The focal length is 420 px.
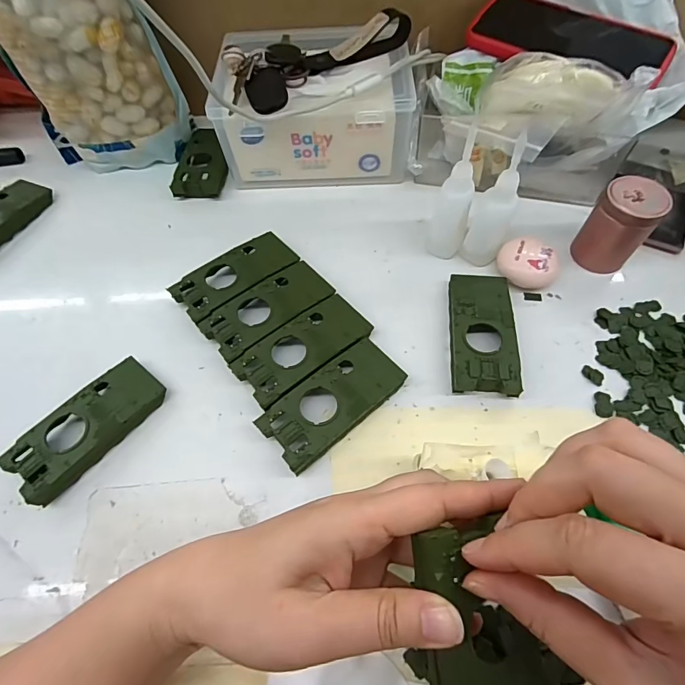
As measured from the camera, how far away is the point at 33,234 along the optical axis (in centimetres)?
40.7

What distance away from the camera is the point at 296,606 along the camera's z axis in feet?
0.510

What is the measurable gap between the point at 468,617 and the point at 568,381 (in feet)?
0.669

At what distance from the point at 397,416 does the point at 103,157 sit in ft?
1.294

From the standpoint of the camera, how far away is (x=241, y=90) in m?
0.349

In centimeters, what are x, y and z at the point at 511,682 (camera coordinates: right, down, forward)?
(6.8, 13.6, 16.7)

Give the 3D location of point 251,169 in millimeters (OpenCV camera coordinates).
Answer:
(-90, -170, 408)

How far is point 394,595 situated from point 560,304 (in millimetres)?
272

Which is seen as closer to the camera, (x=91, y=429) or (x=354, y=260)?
(x=91, y=429)

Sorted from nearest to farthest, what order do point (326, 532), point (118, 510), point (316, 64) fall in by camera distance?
point (326, 532) < point (118, 510) < point (316, 64)

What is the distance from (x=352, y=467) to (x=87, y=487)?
180 mm

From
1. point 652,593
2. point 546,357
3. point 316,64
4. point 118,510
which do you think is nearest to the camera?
point 652,593

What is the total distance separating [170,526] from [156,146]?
1.200 ft

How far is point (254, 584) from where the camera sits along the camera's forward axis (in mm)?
161

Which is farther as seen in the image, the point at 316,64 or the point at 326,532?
the point at 316,64

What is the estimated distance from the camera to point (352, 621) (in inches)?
6.05

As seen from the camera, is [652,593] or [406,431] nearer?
[652,593]

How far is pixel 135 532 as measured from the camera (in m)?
0.270

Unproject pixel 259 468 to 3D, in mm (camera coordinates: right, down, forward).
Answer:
(-57, 86, 285)

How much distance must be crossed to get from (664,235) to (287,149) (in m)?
0.346

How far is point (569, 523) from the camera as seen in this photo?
0.439 ft

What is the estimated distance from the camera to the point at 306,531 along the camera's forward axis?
166 mm

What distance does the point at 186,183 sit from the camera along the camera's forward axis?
41.0 cm
